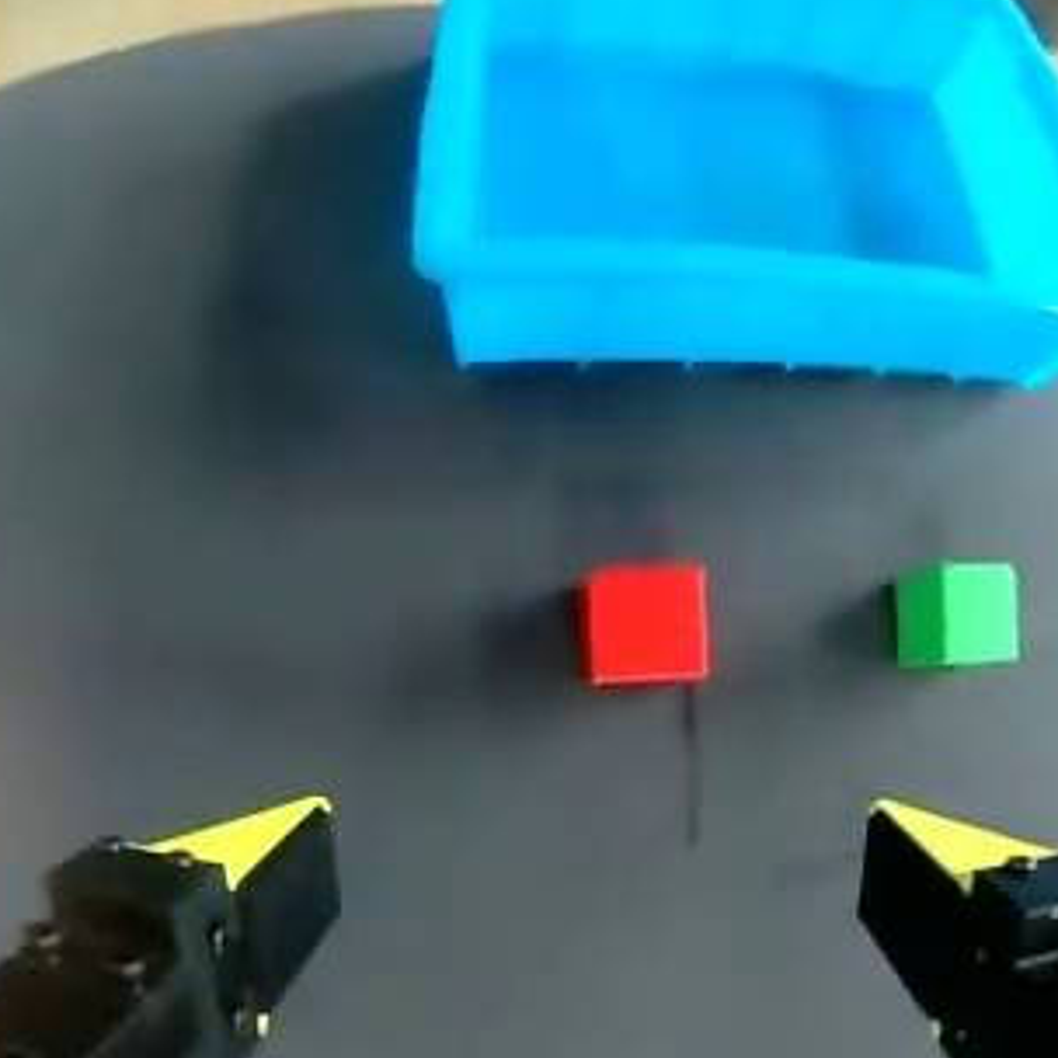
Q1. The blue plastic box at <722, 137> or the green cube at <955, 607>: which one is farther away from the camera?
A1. the blue plastic box

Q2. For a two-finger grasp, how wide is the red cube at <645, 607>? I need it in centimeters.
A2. approximately 3.1 centimeters

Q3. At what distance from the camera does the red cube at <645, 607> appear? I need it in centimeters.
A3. approximately 19.0 centimeters

